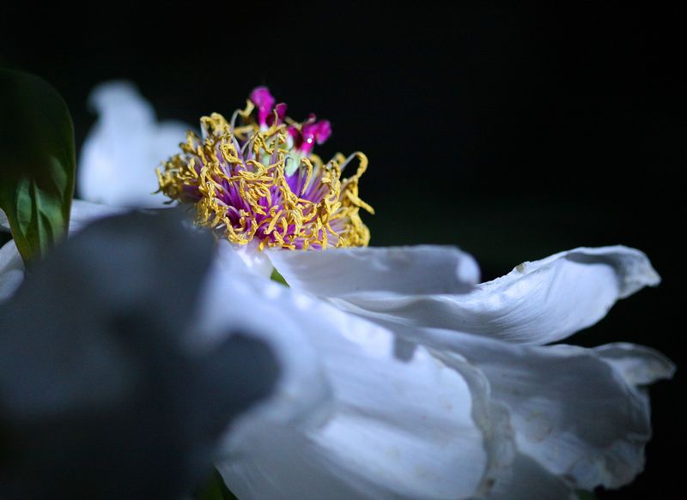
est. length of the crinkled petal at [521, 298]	62 mm
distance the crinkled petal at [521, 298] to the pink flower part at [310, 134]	69 mm
